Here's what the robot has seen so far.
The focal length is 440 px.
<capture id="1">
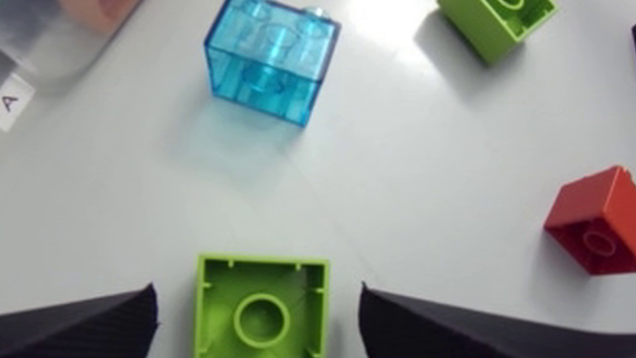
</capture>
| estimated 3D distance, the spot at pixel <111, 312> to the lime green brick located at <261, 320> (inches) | 1.7 |
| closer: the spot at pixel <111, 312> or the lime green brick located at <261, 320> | spot at pixel <111, 312> |
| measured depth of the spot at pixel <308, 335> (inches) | 4.4 |
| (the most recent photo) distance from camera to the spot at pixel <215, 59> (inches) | 4.2 |
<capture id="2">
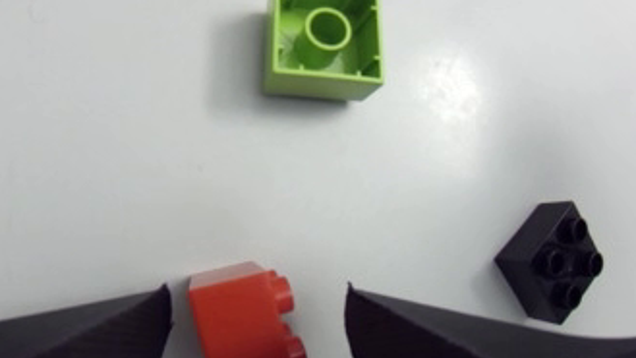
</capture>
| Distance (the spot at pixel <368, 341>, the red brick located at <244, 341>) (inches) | 1.1 |
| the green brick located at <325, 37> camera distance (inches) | 5.0 |
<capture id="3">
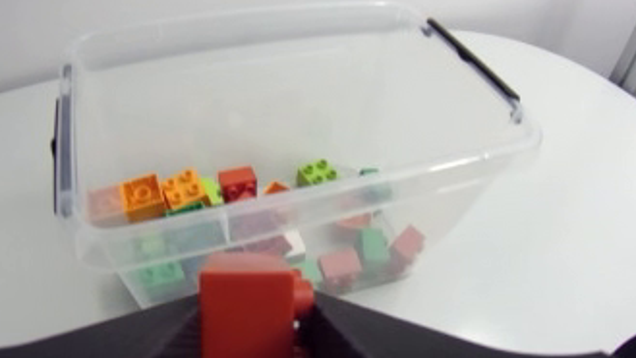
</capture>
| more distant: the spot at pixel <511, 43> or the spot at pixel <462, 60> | spot at pixel <511, 43> |
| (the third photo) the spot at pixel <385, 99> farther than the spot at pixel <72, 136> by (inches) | 7.8 |
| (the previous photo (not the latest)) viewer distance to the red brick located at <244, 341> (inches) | 3.7 |
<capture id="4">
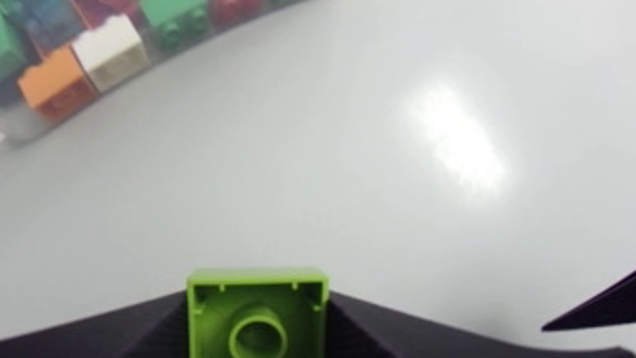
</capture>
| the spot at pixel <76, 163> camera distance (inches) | 8.1 |
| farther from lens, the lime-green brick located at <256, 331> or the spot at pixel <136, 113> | spot at pixel <136, 113> |
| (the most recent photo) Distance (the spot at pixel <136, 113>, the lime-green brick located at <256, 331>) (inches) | 6.5 |
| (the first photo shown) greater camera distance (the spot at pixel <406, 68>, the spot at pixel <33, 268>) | spot at pixel <406, 68> |
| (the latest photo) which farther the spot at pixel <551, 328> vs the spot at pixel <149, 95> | spot at pixel <149, 95> |
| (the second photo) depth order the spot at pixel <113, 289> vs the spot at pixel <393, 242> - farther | spot at pixel <393, 242> |
